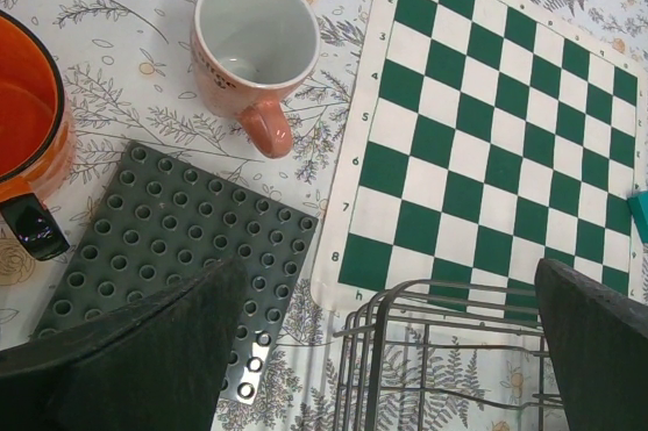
Which way across the photo must the pink mug be dragged so that it reaches the small teal block at (642, 201)? Answer right or left.
=> Right.
When the pink mug is the comparison point, does the small teal block at (642, 201) sit farther from the camera or closer to it?
=> Farther.
Looking at the frame, which way is the pink mug from the small teal block at (642, 201), up or down?
=> Up.
